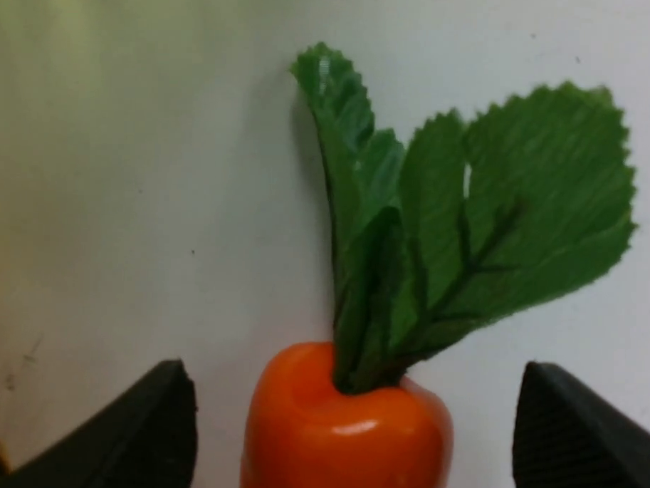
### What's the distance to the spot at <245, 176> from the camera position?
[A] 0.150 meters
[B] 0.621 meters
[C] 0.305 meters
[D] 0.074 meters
[A]

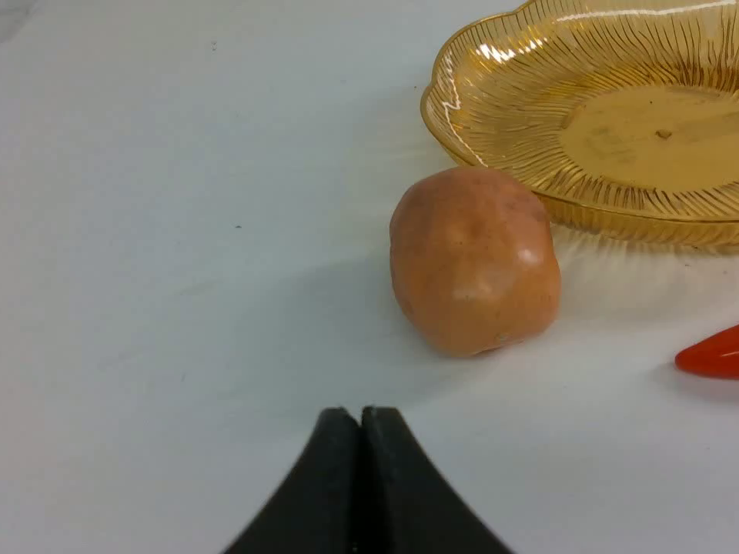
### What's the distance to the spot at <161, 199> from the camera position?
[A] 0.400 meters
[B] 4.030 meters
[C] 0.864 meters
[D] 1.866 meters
[A]

